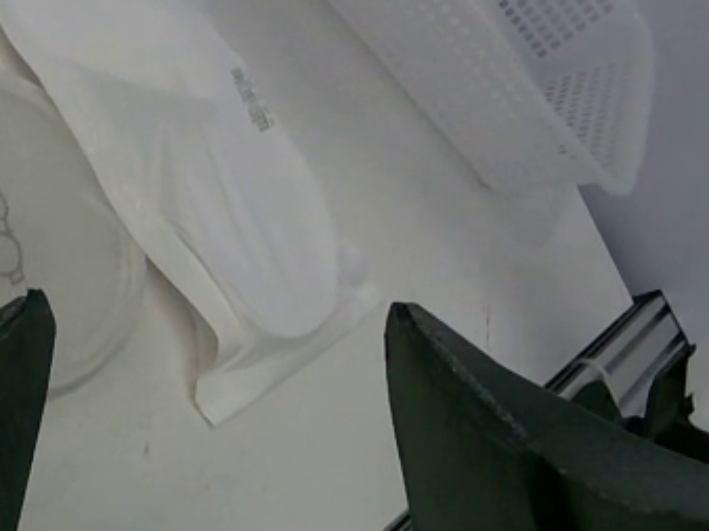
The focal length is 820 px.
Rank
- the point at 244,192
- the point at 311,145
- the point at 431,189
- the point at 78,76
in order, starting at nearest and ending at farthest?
the point at 78,76 → the point at 244,192 → the point at 311,145 → the point at 431,189

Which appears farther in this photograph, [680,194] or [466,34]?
[680,194]

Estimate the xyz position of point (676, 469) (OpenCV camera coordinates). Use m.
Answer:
(0.029, 0.019, 0.080)

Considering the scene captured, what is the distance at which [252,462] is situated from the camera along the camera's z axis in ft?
1.46

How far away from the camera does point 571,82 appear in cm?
78.7

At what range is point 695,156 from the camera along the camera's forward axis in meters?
0.80

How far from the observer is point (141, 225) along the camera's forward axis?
0.43m

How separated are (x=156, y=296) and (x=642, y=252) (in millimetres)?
581

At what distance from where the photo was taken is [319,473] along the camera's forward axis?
478 millimetres

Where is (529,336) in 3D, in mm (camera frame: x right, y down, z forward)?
(137, 56, 676)

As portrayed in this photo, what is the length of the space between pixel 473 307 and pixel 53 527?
0.37 meters

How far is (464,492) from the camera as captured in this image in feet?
0.33

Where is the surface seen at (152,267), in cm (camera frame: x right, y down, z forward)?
(-11.0, 0.1, 43.8)

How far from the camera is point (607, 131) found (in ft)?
2.30

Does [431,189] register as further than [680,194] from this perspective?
No

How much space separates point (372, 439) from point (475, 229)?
222 mm

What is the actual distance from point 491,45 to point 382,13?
84mm

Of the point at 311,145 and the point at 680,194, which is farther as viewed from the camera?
the point at 680,194

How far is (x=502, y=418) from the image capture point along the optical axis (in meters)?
0.09

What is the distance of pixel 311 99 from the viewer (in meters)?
0.57

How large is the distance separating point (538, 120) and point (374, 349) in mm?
208

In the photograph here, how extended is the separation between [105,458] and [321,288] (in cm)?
17.2

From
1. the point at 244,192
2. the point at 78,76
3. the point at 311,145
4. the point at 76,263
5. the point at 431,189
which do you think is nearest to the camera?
the point at 76,263
